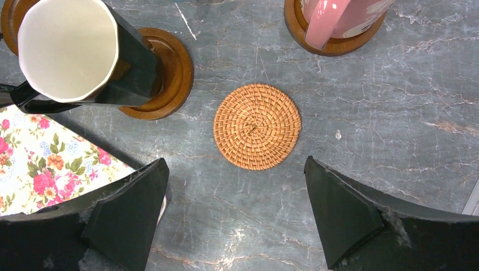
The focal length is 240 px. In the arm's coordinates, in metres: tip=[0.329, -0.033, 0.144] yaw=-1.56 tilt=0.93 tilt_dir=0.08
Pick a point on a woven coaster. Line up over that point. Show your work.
Woven coaster: at (256, 123)
Spot straight below the gripper: (248, 155)
Error right in the picture ≈ 0.010 m
Error up in the picture ≈ 0.036 m
Picture right, in the arm's axes = (cos(yaw), sin(yaw)) = (cos(-1.56), sin(-1.56)) = (0.011, -1.000)
Picture up, in the arm's axes = (-sin(yaw), cos(yaw)) = (1.000, 0.011)
Move = error right × picture right + error up × picture up = 0.010 × (0.011, -1.000) + 0.036 × (1.000, 0.011) = (0.036, -0.010) m
Target = tip + move = (0.329, -0.033) + (0.036, -0.010) = (0.365, -0.043) m
Distance to move = √(0.036² + (-0.010)²) = 0.037 m
Lined up before the move (within 0.02 m)? 0.037 ≥ 0.02, so no
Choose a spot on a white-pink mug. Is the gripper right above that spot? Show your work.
White-pink mug: at (355, 12)
Spot straight below the gripper: (248, 155)
Error right in the picture ≈ 0.093 m
Error up in the picture ≈ 0.121 m
Picture right, in the arm's axes = (cos(yaw), sin(yaw)) = (cos(-1.56), sin(-1.56)) = (0.011, -1.000)
Picture up, in the arm's axes = (-sin(yaw), cos(yaw)) = (1.000, 0.011)
Move = error right × picture right + error up × picture up = 0.093 × (0.011, -1.000) + 0.121 × (1.000, 0.011) = (0.122, -0.092) m
Target = tip + move = (0.329, -0.033) + (0.122, -0.092) = (0.451, -0.125) m
Distance to move = √(0.122² + (-0.092)²) = 0.153 m
Lined up (within 0.02 m)? 0.153 ≥ 0.02, so no
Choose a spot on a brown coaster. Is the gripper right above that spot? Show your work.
Brown coaster: at (340, 46)
Spot straight below the gripper: (248, 155)
Error right in the picture ≈ 0.101 m
Error up in the picture ≈ 0.119 m
Picture right, in the arm's axes = (cos(yaw), sin(yaw)) = (cos(-1.56), sin(-1.56)) = (0.011, -1.000)
Picture up, in the arm's axes = (-sin(yaw), cos(yaw)) = (1.000, 0.011)
Move = error right × picture right + error up × picture up = 0.101 × (0.011, -1.000) + 0.119 × (1.000, 0.011) = (0.120, -0.100) m
Target = tip + move = (0.329, -0.033) + (0.120, -0.100) = (0.449, -0.133) m
Distance to move = √(0.120² + (-0.100)²) = 0.156 m
Lined up (within 0.02 m)? 0.156 ≥ 0.02, so no
